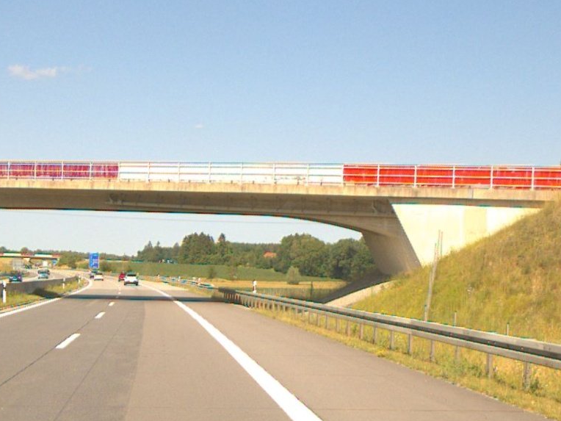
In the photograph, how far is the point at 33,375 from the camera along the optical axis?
58.9ft

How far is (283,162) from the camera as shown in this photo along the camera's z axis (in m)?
62.7

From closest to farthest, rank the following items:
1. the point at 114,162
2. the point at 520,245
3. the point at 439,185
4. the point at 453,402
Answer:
the point at 453,402, the point at 520,245, the point at 439,185, the point at 114,162

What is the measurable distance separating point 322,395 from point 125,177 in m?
52.6

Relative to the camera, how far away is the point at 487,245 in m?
52.8

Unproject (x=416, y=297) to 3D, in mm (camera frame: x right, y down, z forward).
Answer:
(5713, 3535, 50557)

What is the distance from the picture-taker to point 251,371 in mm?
19216

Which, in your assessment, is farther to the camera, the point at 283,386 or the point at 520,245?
the point at 520,245

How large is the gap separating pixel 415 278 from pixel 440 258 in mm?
2110

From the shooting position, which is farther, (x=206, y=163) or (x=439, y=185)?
(x=206, y=163)

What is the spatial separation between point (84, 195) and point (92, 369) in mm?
52185

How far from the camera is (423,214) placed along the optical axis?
59118 mm

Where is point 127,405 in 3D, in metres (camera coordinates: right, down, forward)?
(-1.81, 2.20, 13.88)

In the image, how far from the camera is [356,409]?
14.0 metres

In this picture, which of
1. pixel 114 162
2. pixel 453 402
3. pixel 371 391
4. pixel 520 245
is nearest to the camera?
pixel 453 402

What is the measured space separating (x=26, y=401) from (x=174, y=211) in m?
59.5

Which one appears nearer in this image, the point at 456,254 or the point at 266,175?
the point at 456,254

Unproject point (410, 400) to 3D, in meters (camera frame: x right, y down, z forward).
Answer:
(1.63, 2.28, 14.96)

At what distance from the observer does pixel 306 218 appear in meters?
69.8

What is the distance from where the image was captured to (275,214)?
231ft

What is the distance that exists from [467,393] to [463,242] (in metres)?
42.3

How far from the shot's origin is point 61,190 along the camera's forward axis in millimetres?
69997

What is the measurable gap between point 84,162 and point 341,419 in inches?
2241
